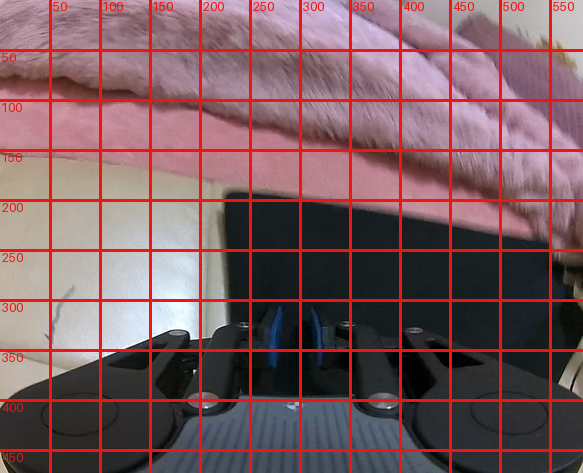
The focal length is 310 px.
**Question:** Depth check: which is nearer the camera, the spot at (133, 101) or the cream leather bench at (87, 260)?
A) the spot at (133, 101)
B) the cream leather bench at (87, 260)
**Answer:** B)

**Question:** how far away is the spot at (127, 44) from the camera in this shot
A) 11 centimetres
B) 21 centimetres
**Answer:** B)

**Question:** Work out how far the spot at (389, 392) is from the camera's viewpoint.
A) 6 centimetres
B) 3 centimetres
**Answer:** A)

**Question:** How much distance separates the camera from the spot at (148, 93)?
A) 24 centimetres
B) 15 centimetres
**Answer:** A)

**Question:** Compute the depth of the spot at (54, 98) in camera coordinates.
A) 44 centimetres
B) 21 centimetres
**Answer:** B)

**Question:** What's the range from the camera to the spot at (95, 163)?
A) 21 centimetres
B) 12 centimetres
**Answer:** A)

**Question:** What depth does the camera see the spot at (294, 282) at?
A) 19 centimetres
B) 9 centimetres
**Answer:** A)

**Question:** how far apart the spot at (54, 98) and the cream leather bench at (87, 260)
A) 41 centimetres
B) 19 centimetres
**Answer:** B)

